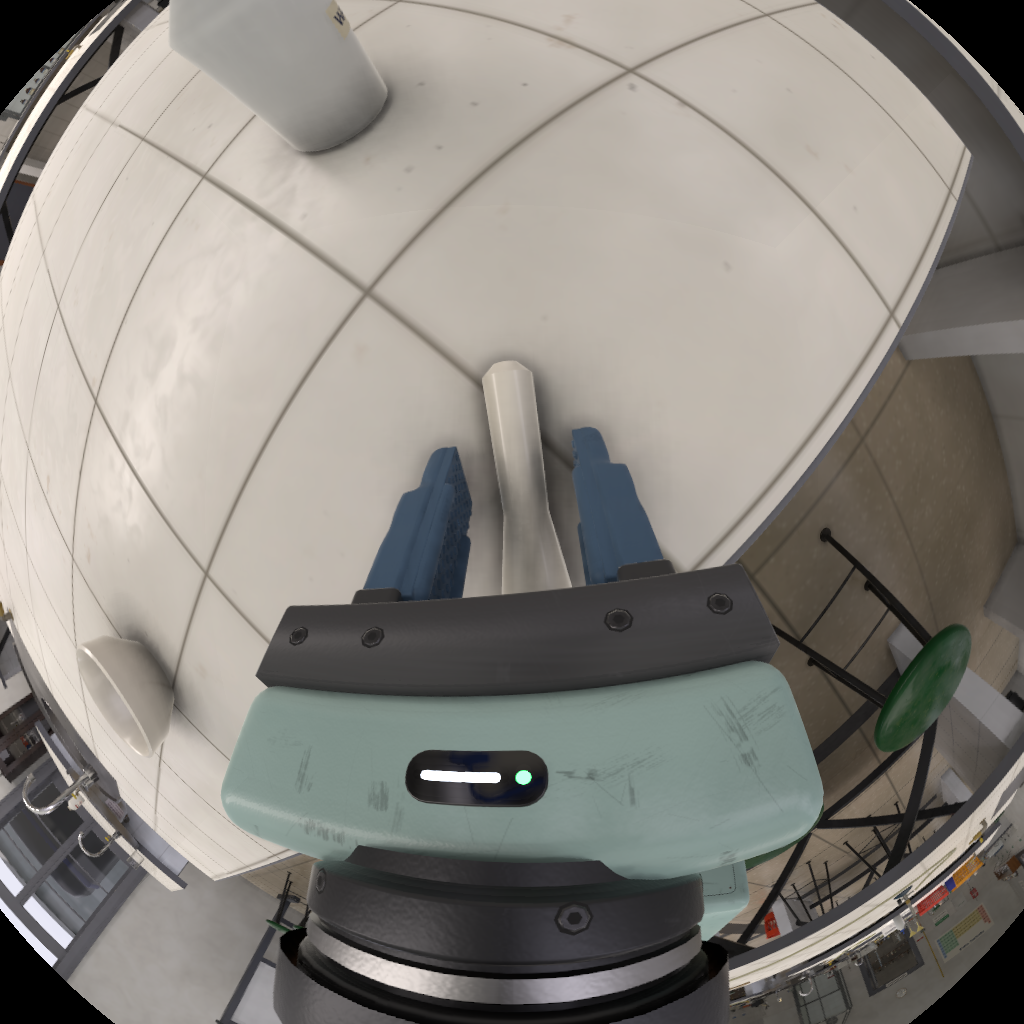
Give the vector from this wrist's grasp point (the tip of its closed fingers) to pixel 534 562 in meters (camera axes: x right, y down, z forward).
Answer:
(0.006, 0.036, -0.006)

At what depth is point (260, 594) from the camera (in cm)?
19.6

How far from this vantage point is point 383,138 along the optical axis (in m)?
0.131

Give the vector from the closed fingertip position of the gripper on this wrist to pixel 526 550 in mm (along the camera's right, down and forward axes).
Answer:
(3, 32, -6)

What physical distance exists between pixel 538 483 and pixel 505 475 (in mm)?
13

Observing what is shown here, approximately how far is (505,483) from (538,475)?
0.013 m

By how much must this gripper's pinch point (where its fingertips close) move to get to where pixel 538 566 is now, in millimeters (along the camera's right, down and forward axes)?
(7, 38, -6)

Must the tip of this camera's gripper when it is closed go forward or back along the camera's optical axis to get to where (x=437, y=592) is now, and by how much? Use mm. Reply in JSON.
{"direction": "back", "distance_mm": 49}

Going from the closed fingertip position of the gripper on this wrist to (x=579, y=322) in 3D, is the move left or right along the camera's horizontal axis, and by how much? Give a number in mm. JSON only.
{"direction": "right", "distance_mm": 25}

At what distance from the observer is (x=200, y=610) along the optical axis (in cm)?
20.7

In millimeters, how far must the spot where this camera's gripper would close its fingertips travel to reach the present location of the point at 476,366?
48

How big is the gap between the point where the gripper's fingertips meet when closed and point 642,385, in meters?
0.063

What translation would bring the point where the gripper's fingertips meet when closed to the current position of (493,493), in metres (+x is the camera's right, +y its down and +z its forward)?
(-0.011, 0.009, 0.017)

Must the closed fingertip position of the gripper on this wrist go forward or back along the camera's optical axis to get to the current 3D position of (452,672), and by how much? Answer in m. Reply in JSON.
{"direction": "back", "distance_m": 0.095}

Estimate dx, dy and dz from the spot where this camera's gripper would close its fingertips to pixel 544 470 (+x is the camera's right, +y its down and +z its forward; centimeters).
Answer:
(1.1, 0.0, 1.2)

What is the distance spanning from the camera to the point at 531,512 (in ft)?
0.481

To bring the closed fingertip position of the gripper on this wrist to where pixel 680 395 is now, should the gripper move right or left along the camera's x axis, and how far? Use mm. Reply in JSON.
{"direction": "right", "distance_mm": 69}

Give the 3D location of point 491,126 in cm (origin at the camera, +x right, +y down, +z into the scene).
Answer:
(-1.0, -19.2, 12.7)

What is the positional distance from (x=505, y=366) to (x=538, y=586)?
0.084m

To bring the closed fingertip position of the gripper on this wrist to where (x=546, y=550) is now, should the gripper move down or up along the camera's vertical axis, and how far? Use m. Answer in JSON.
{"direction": "down", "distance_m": 0.032}
